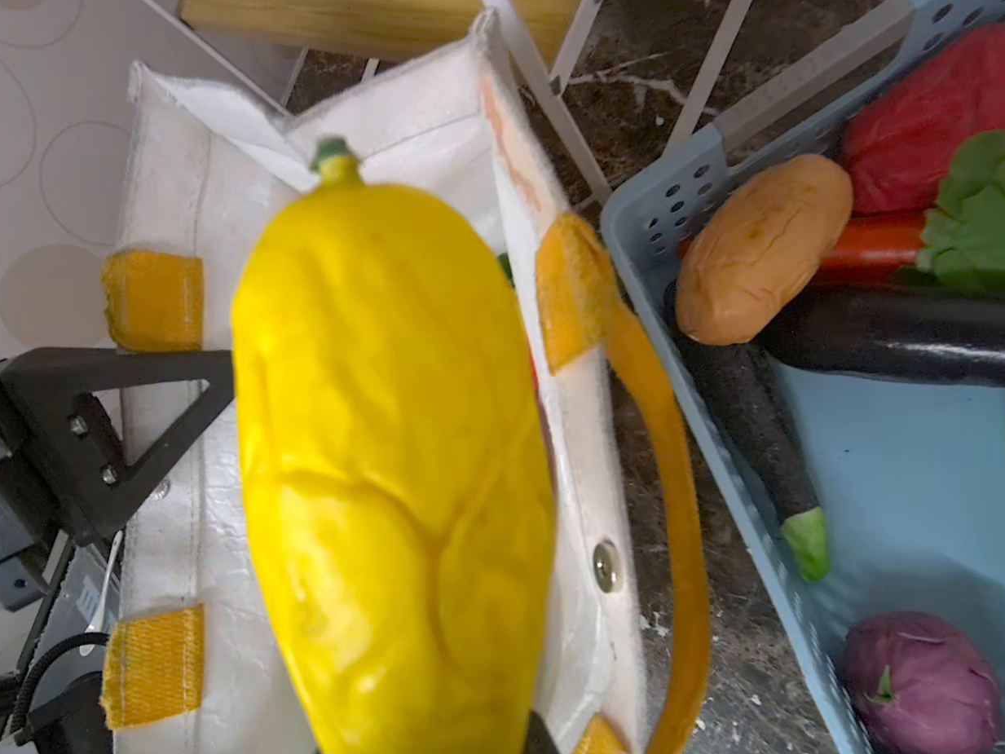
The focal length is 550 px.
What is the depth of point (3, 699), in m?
0.660
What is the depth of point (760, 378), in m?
0.288
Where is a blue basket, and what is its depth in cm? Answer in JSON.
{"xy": [924, 525], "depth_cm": 26.9}
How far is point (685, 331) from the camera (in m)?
0.275
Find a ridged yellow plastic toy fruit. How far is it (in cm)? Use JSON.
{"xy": [398, 484], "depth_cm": 5.9}
